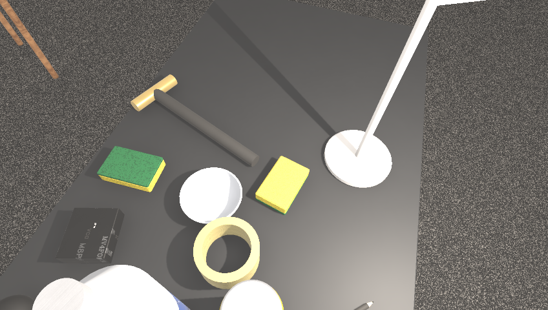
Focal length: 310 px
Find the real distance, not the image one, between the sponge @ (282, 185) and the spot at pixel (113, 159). 32.0 cm
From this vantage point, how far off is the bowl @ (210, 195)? 58.1 cm
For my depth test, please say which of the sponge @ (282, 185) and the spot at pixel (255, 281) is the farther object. the sponge @ (282, 185)
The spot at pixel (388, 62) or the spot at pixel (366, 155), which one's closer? the spot at pixel (366, 155)
